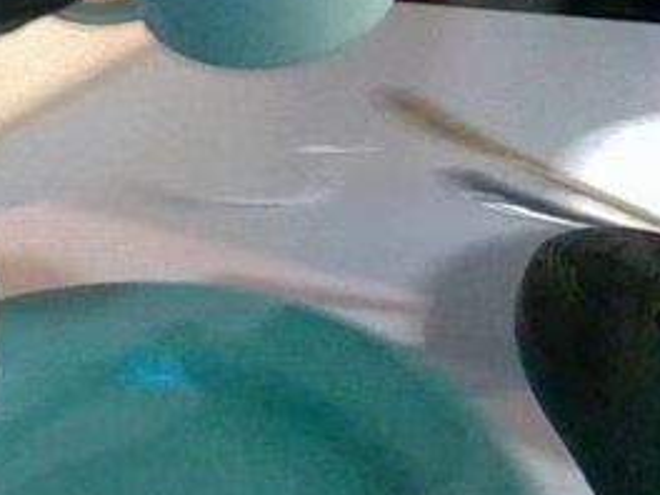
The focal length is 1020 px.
[request] Ranking the spot at pixel (301, 46) and the spot at pixel (81, 418) by distance from the camera, which comes out farther?
[reply] The spot at pixel (81, 418)
[request] Ranking the spot at pixel (341, 266) and the spot at pixel (273, 21) by distance from the camera, which comes out farther?
[reply] The spot at pixel (341, 266)
[request] Ranking the spot at pixel (131, 373) and the spot at pixel (348, 306) by distance from the camera, which comes out farther?
[reply] The spot at pixel (348, 306)
[request] How far into the scene is the spot at pixel (353, 248), counting from the camera?
[reply] Approximately 43.0cm
